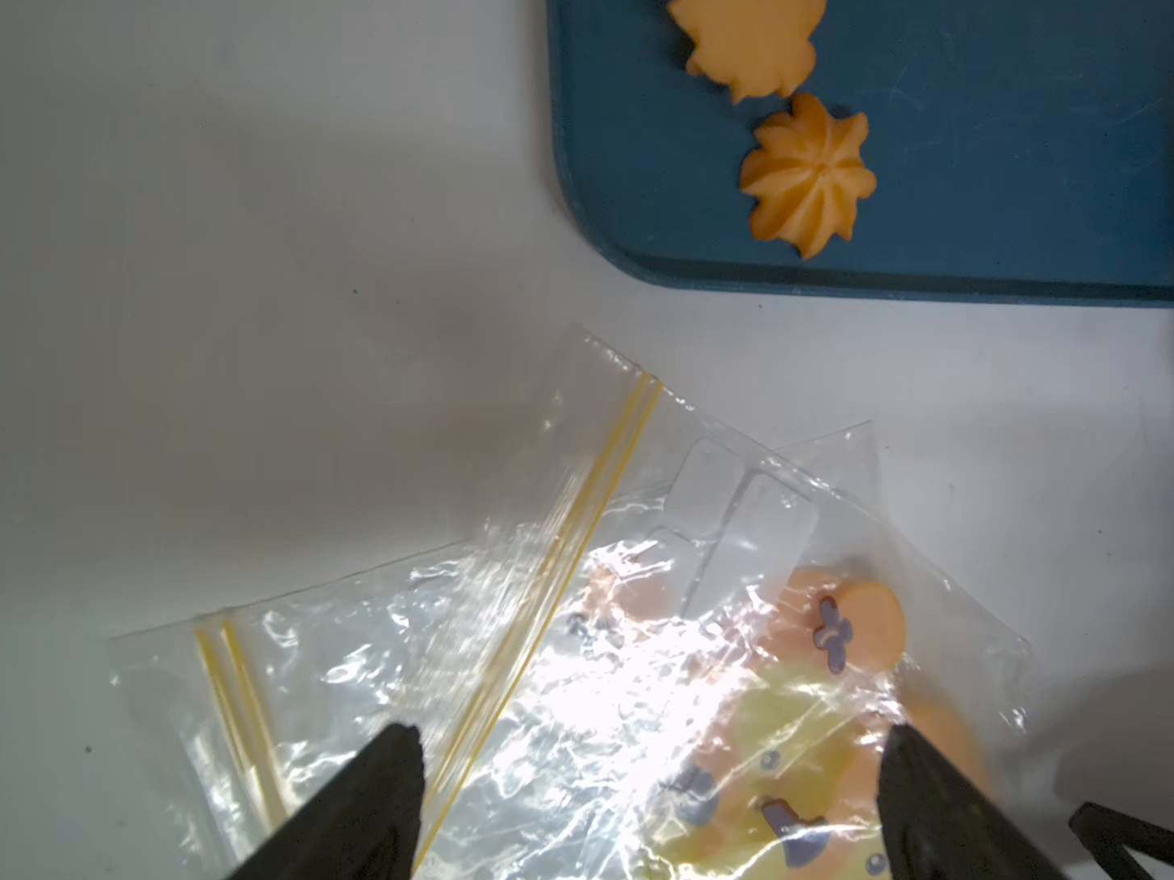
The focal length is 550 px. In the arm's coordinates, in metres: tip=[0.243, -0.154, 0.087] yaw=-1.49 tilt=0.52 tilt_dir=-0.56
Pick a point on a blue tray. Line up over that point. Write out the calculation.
Blue tray: at (1025, 75)
Going straight down, the gripper lands at: (573, 605)
Error right in the picture ≈ 0.155 m
Error up in the picture ≈ 0.161 m
Picture right, in the arm's axes = (cos(yaw), sin(yaw)) = (cos(-1.49), sin(-1.49)) = (0.081, -0.997)
Picture up, in the arm's axes = (-sin(yaw), cos(yaw)) = (0.997, 0.081)
Move = error right × picture right + error up × picture up = 0.155 × (0.081, -0.997) + 0.161 × (0.997, 0.081) = (0.173, -0.141) m
New position = tip + move = (0.243, -0.154) + (0.173, -0.141) = (0.416, -0.295) m
Distance to move = √(0.173² + (-0.141)²) = 0.223 m
Lined up to begin with (within 0.02 m)? 0.223 ≥ 0.02, so no
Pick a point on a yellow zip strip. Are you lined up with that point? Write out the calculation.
Yellow zip strip: at (651, 387)
Going straight down, the gripper lands at: (573, 605)
Error right in the picture ≈ 0.024 m
Error up in the picture ≈ 0.061 m
Picture right, in the arm's axes = (cos(yaw), sin(yaw)) = (cos(-1.49), sin(-1.49)) = (0.081, -0.997)
Picture up, in the arm's axes = (-sin(yaw), cos(yaw)) = (0.997, 0.081)
Move = error right × picture right + error up × picture up = 0.024 × (0.081, -0.997) + 0.061 × (0.997, 0.081) = (0.063, -0.019) m
New position = tip + move = (0.243, -0.154) + (0.063, -0.019) = (0.306, -0.173) m
Distance to move = √(0.063² + (-0.019)²) = 0.066 m
Lined up (within 0.02 m)? 0.066 ≥ 0.02, so no
